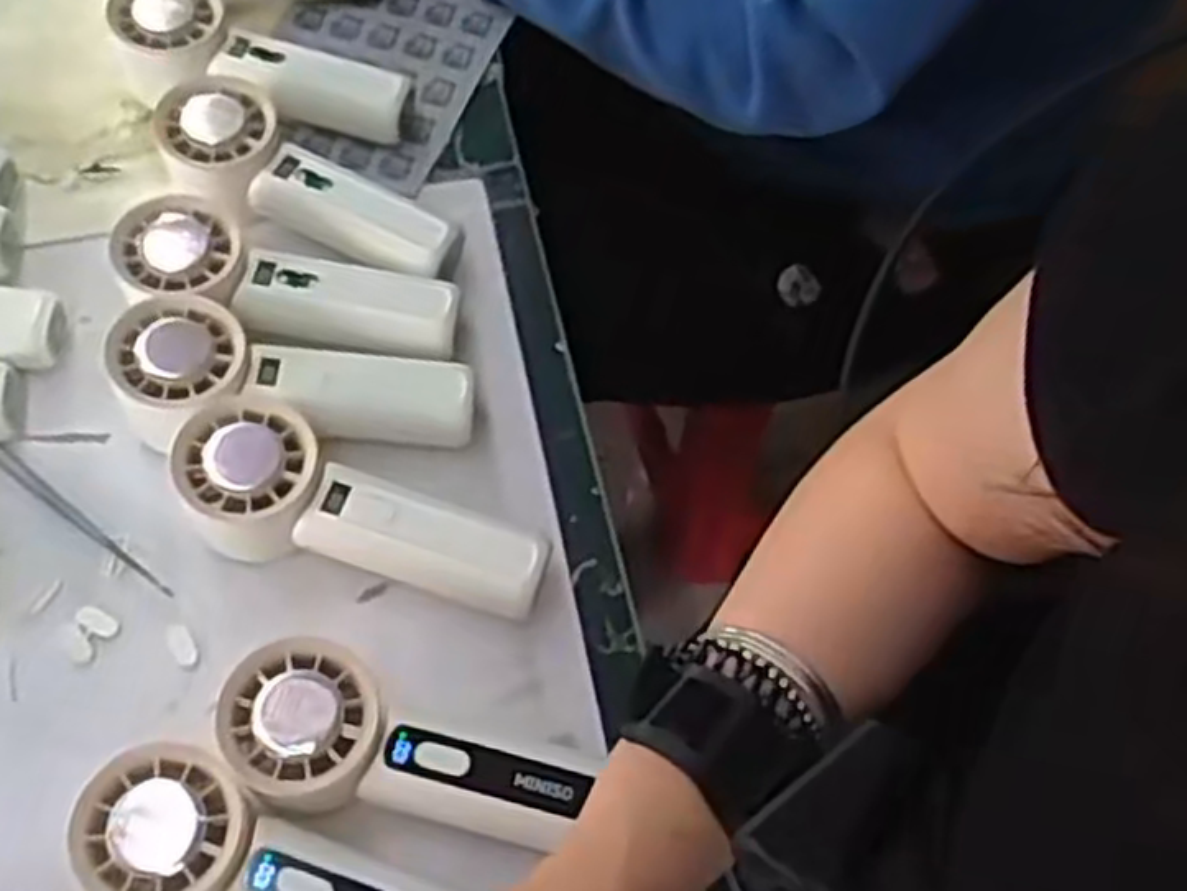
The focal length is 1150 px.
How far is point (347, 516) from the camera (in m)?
0.45
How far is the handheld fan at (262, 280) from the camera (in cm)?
51.7
